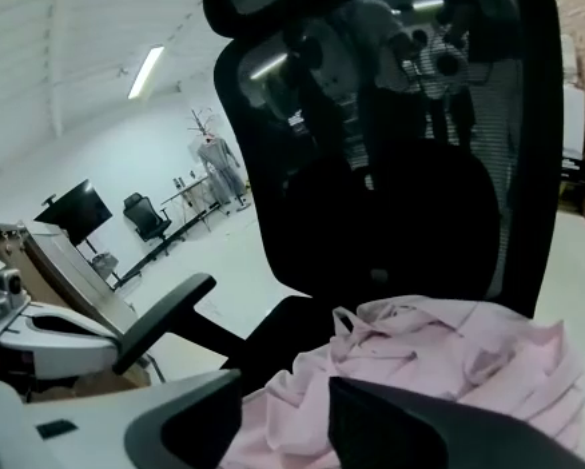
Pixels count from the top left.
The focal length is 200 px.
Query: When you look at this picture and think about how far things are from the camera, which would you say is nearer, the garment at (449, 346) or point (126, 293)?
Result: Pretty sure it's the garment at (449, 346).
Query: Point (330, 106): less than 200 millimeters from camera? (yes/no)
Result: no
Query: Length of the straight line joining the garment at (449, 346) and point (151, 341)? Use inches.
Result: They're about 17.8 inches apart.
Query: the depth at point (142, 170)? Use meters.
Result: Roughly 2.805 meters.
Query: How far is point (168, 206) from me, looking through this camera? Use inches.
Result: Around 121.2 inches.
